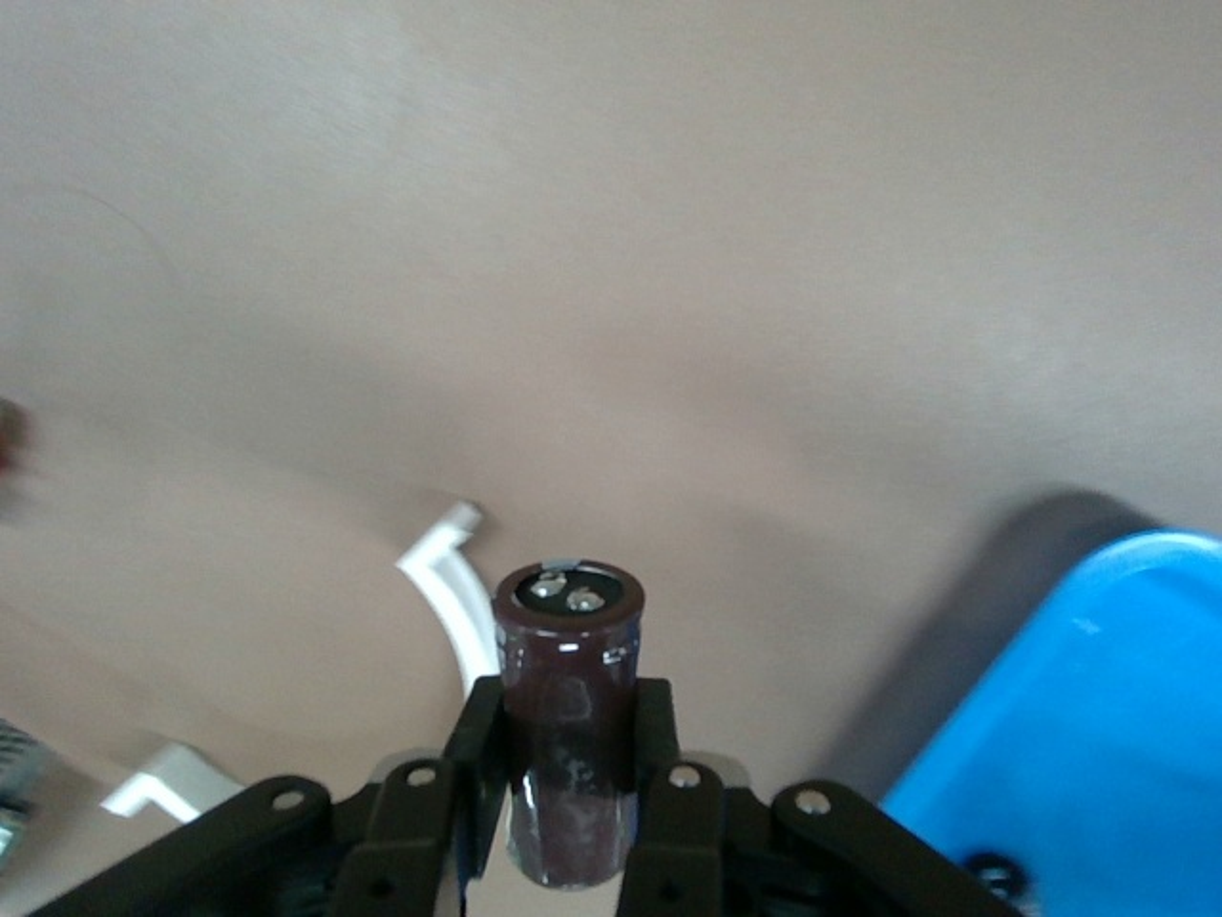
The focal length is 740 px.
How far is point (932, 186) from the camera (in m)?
0.245
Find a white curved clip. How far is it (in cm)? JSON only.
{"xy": [434, 564], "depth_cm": 26.5}
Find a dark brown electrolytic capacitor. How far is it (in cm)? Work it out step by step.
Pixel: (566, 616)
Endpoints: (510, 724), (631, 724)
Span in the image = 631 - 510 = 121 px
Actual span: about 2.3 cm
Distance = focal length * actual span / span in the image = 740 * 2.3 / 121 = 14.1 cm
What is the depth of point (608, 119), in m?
0.244
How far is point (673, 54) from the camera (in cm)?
23.7
